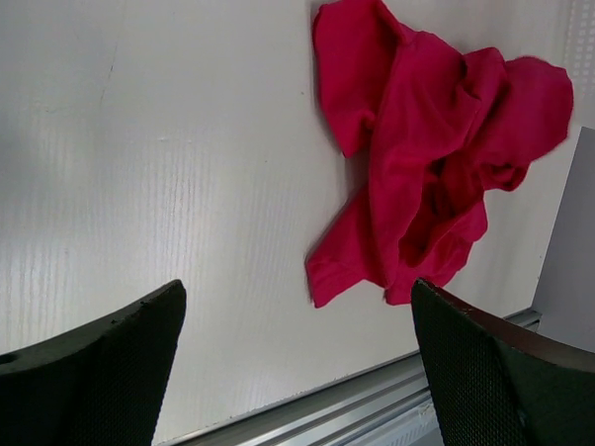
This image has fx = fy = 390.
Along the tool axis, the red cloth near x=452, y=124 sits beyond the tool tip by 19.5 cm.
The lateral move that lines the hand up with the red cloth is 12.8 cm to the right.
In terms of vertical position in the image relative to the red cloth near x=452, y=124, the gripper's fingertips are further down.
